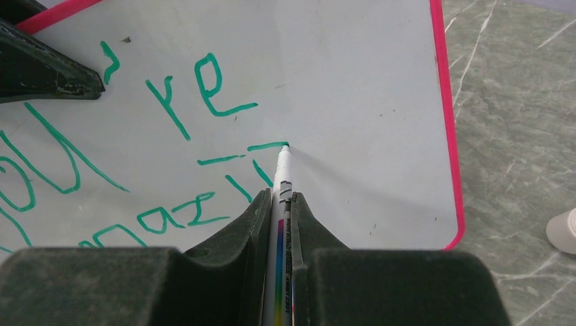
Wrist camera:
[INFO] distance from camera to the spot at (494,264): 27.0 centimetres
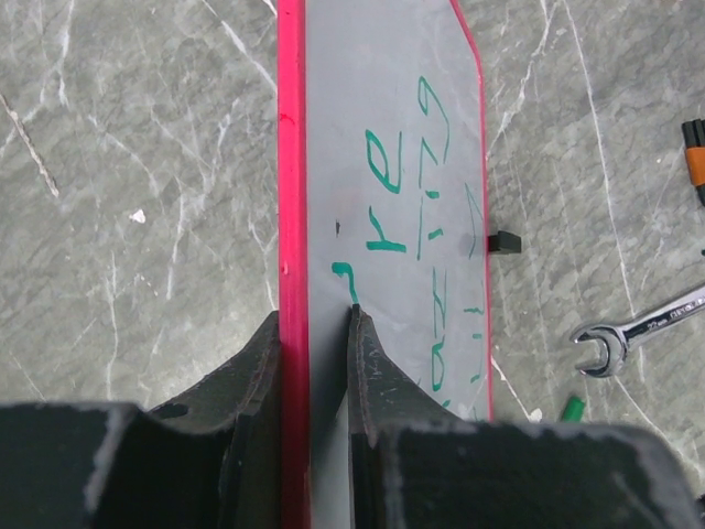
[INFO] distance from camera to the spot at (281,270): 11.7 centimetres
